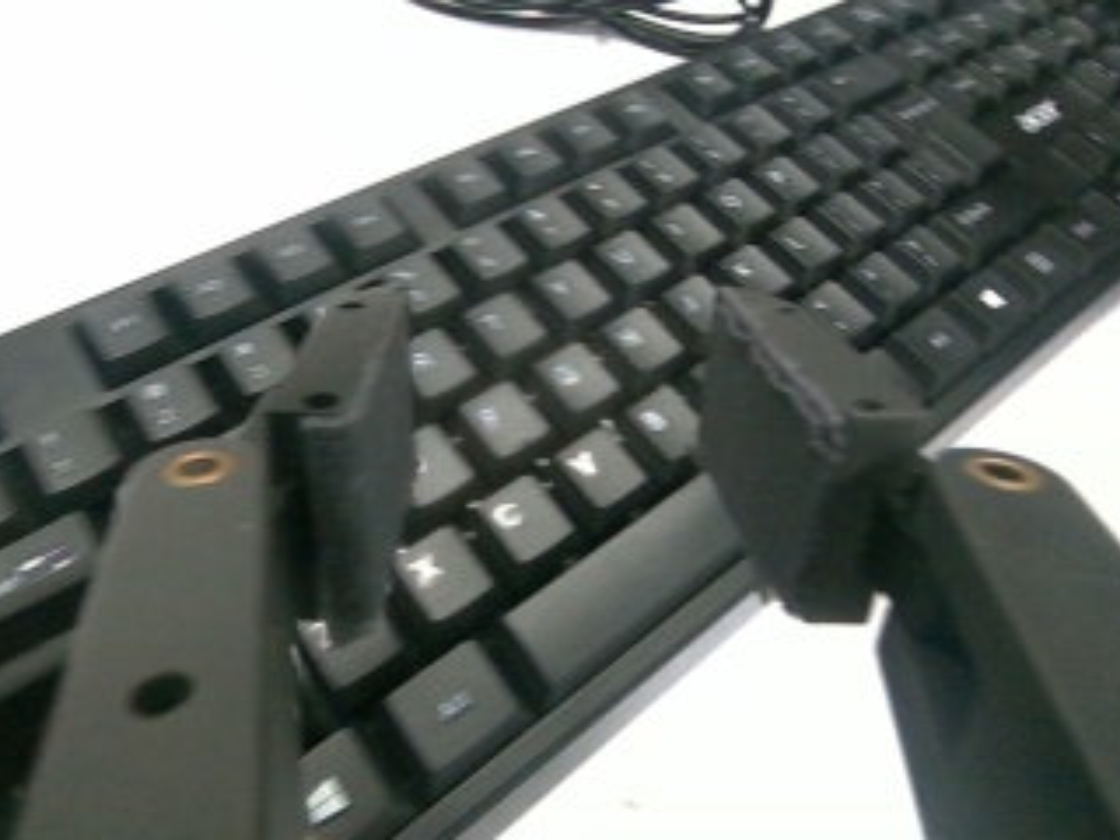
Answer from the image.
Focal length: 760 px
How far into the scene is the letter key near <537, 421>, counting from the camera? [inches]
6.0 inches
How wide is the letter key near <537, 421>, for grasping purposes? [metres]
0.014 metres
